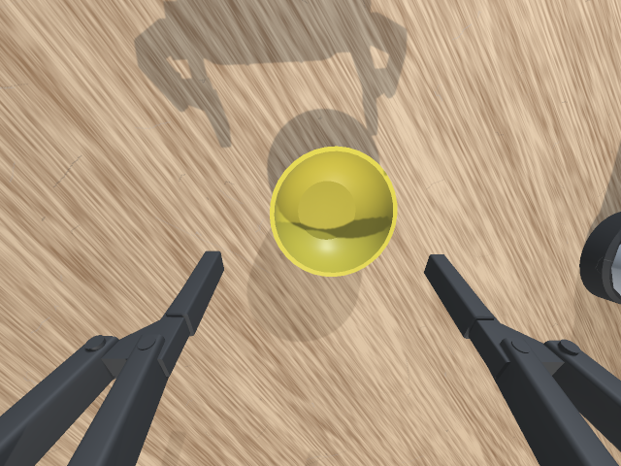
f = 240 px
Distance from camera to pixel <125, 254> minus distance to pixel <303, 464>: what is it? -55 mm
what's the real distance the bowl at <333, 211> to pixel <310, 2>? 145 mm
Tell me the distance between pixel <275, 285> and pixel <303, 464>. 185 mm
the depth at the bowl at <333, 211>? 192 mm
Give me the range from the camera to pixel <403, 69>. 185 mm
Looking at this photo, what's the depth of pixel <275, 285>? 201 mm
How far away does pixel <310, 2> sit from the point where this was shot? 169 mm
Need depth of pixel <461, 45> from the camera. 187 mm
